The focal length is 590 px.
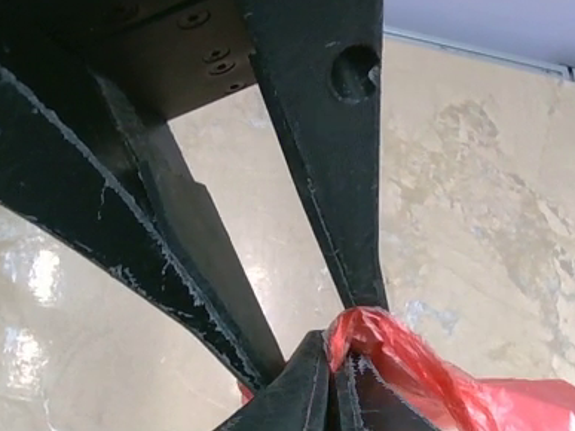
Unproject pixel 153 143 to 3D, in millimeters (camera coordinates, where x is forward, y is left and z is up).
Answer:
(125, 27, 15)

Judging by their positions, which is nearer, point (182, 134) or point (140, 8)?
point (140, 8)

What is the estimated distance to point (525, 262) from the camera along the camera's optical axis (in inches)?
24.12

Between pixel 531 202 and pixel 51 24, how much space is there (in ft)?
2.10

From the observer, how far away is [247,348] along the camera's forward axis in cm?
12.3

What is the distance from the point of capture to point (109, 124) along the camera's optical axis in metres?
0.10

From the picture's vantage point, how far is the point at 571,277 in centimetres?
61.6

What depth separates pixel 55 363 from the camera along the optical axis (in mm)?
473

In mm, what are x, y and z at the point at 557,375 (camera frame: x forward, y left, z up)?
(557, -274, -161)

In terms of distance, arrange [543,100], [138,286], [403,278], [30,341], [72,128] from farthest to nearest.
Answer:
[543,100] → [403,278] → [30,341] → [138,286] → [72,128]

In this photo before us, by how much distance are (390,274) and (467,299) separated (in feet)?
0.28

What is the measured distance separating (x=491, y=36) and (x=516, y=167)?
21.7cm

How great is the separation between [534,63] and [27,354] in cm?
70.7

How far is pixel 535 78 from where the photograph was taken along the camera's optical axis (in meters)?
0.75

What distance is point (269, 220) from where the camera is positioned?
0.57 meters

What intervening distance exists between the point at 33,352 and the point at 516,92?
61.4 centimetres

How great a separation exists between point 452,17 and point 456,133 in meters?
0.18

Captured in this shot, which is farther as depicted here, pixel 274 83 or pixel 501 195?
pixel 501 195

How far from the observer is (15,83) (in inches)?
3.10

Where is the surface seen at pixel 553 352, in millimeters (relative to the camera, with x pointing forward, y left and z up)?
(568, -273, -140)

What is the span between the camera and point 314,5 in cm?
8.1

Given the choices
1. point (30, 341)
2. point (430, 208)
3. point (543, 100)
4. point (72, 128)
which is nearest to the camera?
point (72, 128)

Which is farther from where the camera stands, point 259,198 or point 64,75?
point 259,198
